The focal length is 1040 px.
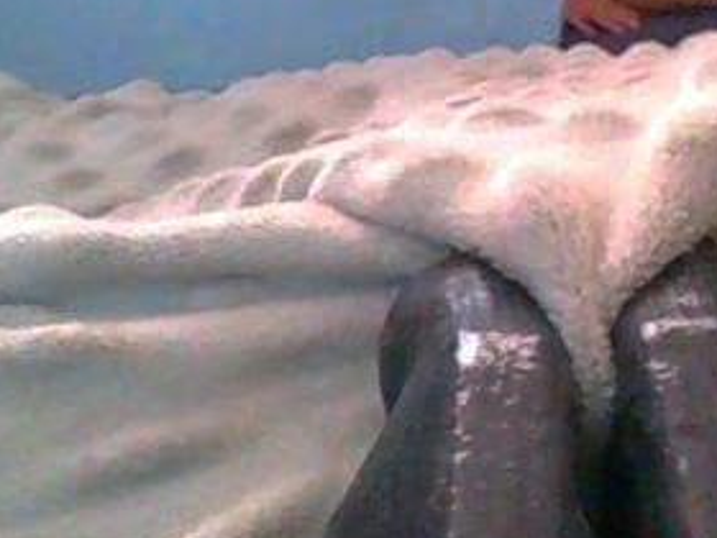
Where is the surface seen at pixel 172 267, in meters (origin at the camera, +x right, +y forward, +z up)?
(-0.021, 0.124, 0.000)

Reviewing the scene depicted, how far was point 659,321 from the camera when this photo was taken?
0.08 meters

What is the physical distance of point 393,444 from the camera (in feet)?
0.23

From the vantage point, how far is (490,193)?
91mm

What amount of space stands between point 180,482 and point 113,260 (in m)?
0.03

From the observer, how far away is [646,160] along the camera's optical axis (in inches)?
3.82

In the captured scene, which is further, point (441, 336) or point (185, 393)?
point (185, 393)

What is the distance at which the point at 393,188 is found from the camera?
10.5cm

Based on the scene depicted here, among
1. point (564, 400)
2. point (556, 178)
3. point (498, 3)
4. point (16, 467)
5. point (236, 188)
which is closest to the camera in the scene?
point (564, 400)

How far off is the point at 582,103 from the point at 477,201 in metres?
0.04

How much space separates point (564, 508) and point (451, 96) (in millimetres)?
153

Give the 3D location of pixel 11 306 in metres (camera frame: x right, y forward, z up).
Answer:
(-0.041, 0.132, -0.004)

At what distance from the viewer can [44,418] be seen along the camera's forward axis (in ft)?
0.38

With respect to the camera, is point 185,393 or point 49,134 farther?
point 49,134

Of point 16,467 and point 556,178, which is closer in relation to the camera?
point 556,178

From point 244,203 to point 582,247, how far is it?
78mm

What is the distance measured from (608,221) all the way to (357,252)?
1.23 inches

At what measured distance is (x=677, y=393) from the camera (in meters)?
0.07

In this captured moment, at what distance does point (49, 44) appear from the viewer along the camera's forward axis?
1.371ft

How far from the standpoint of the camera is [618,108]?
11.6 centimetres

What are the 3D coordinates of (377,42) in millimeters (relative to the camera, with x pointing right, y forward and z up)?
(8, 399, 87)

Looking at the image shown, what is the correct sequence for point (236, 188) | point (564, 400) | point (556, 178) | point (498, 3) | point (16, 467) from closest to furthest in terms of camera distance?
point (564, 400) < point (556, 178) < point (16, 467) < point (236, 188) < point (498, 3)
